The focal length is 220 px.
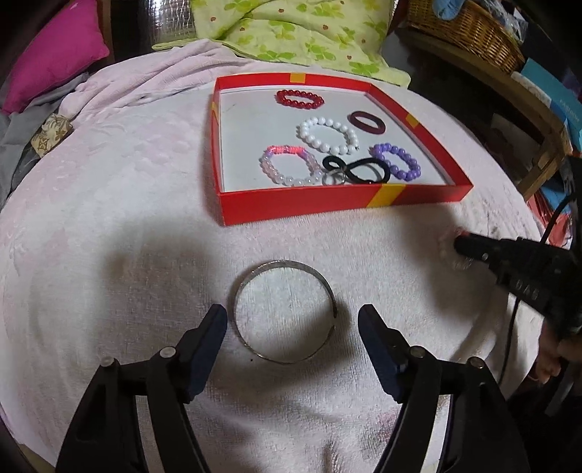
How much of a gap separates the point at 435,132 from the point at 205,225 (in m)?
0.431

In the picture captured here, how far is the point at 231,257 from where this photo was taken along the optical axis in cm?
14.1

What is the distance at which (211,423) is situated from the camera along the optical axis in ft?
0.293

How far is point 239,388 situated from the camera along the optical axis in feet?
0.336

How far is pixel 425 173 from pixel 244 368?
263 millimetres

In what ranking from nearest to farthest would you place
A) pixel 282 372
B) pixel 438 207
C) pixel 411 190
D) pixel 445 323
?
1. pixel 282 372
2. pixel 445 323
3. pixel 411 190
4. pixel 438 207

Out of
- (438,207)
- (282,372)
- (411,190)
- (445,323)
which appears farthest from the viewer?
(438,207)

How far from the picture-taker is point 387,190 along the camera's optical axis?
0.512ft

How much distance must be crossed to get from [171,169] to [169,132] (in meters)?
0.076

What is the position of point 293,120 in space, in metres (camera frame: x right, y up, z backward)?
(0.003, 0.150, -0.227)

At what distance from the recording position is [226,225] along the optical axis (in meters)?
0.150

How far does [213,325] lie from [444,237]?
7.84 inches

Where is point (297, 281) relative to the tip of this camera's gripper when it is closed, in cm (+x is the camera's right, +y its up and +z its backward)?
(0.4, 1.5, -0.8)

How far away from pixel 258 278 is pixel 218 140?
0.463 feet

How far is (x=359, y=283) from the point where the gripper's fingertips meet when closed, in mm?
49

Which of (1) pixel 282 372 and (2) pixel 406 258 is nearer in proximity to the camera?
(1) pixel 282 372

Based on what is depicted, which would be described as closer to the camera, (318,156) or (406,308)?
(406,308)

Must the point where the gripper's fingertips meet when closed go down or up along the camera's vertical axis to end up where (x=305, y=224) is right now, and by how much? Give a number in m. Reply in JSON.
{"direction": "up", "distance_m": 0.053}

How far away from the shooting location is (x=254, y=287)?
0.436 ft

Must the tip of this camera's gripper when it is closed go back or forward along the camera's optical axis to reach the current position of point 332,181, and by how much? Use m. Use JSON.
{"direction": "forward", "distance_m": 0.050}

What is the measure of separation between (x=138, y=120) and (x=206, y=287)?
295 mm

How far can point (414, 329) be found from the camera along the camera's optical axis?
0.129 meters

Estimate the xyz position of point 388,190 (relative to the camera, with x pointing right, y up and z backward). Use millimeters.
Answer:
(75, 46, -155)

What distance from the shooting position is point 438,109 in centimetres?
45.3

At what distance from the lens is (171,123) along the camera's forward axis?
0.711 ft

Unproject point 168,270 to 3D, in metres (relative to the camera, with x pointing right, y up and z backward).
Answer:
(-0.079, -0.013, -0.129)

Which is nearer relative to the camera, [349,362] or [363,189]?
[349,362]
